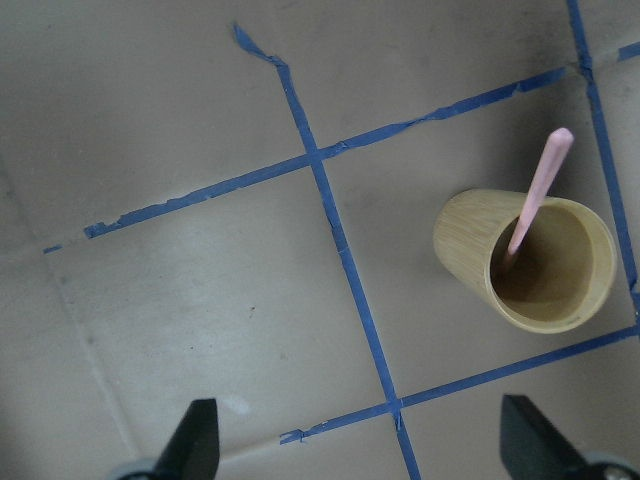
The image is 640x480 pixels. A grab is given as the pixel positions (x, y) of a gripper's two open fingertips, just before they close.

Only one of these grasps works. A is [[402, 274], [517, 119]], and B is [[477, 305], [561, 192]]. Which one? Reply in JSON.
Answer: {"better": "B", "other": "off_balance"}

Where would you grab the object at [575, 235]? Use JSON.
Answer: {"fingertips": [[473, 302], [565, 187]]}

